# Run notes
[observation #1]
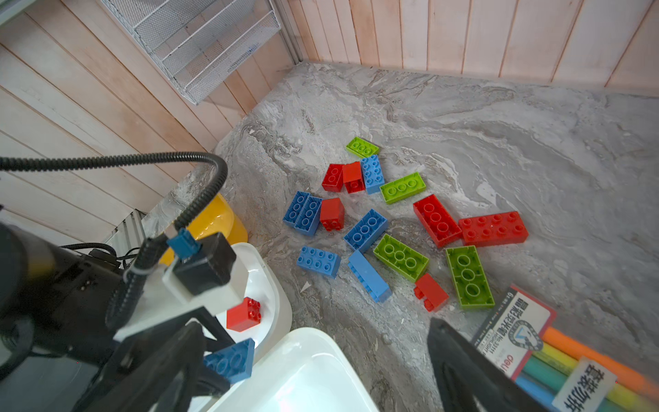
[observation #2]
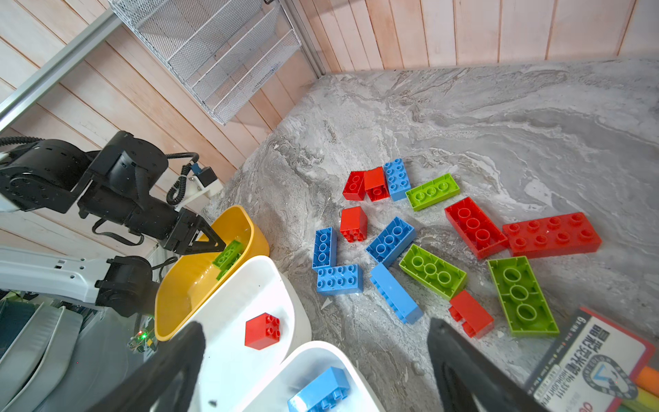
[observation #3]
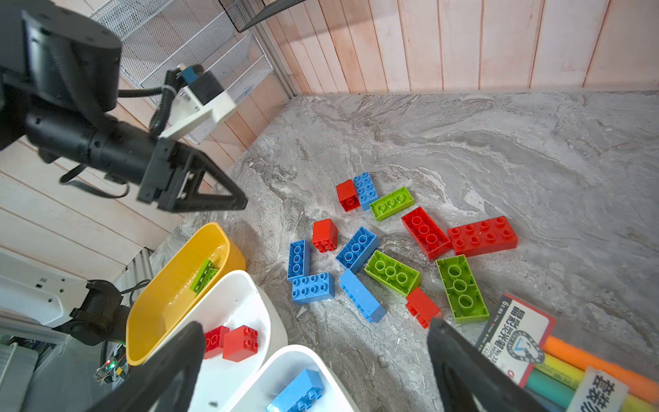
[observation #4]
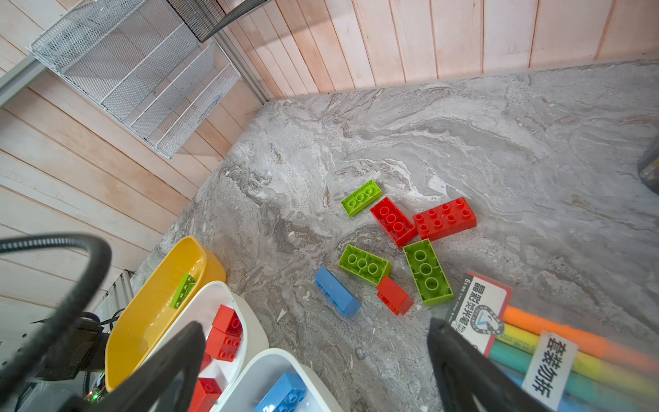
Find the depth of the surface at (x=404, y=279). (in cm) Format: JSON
{"answer_cm": 28.9}

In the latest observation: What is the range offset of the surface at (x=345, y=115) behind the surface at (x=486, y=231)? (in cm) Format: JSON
{"answer_cm": 27.5}

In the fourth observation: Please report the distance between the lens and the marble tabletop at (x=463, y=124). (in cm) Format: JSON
{"answer_cm": 36.3}

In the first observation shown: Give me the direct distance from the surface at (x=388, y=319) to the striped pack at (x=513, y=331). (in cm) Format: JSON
{"answer_cm": 12.4}

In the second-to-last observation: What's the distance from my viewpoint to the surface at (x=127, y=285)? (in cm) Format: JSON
{"answer_cm": 66.7}

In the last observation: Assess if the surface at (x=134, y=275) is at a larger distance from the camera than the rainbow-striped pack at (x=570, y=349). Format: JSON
{"answer": true}

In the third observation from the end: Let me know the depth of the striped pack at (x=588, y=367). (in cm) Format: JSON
{"answer_cm": 17.5}

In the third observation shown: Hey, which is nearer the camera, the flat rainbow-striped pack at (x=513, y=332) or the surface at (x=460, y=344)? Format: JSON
{"answer": "surface at (x=460, y=344)"}

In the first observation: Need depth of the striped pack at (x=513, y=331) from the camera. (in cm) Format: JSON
{"answer_cm": 22.9}

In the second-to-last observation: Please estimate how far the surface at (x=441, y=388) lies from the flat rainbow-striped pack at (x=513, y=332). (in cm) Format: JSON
{"answer_cm": 19.9}

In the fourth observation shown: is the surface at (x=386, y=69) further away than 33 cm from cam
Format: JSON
{"answer": true}

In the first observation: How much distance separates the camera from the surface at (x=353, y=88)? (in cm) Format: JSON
{"answer_cm": 59.4}

